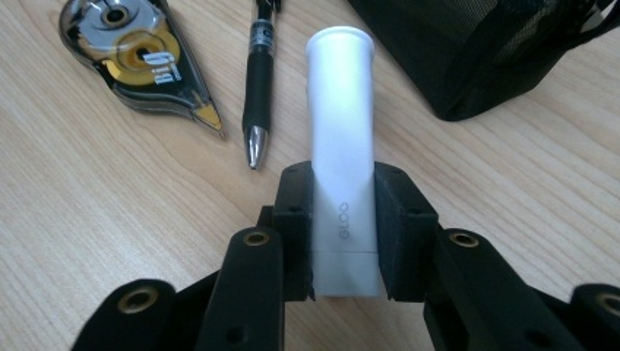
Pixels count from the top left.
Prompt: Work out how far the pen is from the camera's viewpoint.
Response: 13.5 centimeters from the camera.

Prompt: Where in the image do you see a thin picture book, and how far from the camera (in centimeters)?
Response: This image doesn't seem to have a thin picture book in it.

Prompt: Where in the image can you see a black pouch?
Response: (475, 50)

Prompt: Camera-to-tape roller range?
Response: It's about 13.5 centimeters away.

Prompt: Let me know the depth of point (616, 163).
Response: 13.0 centimeters, roughly.

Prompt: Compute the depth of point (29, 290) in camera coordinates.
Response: It's 11.1 centimeters away.

